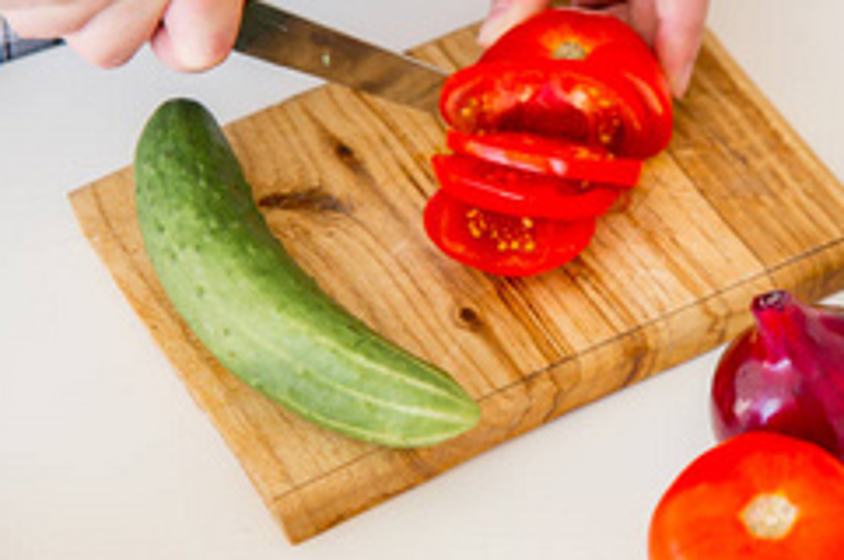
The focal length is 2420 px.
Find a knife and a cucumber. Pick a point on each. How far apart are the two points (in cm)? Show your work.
Knife: pixel (330, 54), depth ~ 88.6 cm
Cucumber: pixel (274, 299), depth ~ 82.8 cm
Offset in the image plane ~ 8.9 cm
Depth offset = 88.6 - 82.8 = 5.8 cm
Distance = sqrt(offset in the image plane**2 + depth offset**2) = sqrt(8.9**2 + 5.8**2) = 10.6 cm
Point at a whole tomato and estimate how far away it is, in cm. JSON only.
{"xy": [768, 554], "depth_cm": 75.7}
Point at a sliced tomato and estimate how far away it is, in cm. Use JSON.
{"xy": [565, 85], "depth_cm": 90.4}
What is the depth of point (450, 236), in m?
0.881
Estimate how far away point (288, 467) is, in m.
0.826
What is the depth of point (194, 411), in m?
0.865
